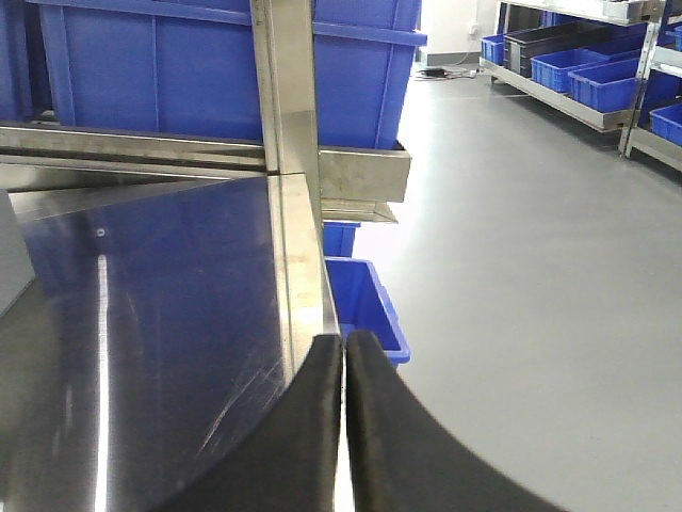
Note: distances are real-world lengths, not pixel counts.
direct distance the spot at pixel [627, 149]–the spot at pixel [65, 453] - 316 centimetres
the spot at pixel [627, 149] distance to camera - 287 centimetres
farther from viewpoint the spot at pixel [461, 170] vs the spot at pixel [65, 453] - the spot at pixel [461, 170]
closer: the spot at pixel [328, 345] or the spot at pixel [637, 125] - the spot at pixel [328, 345]
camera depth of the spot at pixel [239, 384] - 32 centimetres
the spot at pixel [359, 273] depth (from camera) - 139 centimetres
